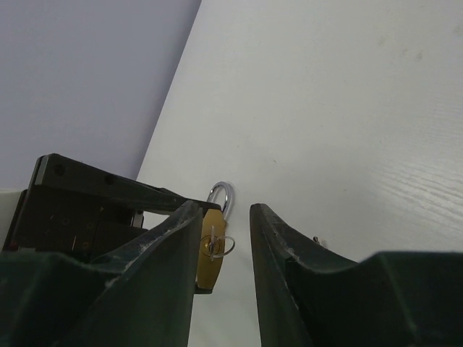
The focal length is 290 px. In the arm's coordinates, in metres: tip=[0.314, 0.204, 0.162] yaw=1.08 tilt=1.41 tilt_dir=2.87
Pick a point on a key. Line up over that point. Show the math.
Key: at (218, 246)
Going straight down, the gripper lands at: (374, 242)
Error right in the image ≈ -0.030 m
Error up in the image ≈ -0.015 m
Image right, in the arm's axes = (cos(yaw), sin(yaw)) = (cos(1.08), sin(1.08)) = (0.471, 0.882)
Image up, in the arm's axes = (-sin(yaw), cos(yaw)) = (-0.882, 0.471)
Move = error right × image right + error up × image up = -0.030 × (0.471, 0.882) + (-0.015) × (-0.882, 0.471) = (-0.001, -0.034) m
Target = tip + move = (0.314, 0.204) + (-0.001, -0.034) = (0.313, 0.170) m
Distance to move = √((-0.001)² + (-0.034)²) = 0.034 m
Lined up to begin with (within 0.02 m)? 0.034 ≥ 0.02, so no
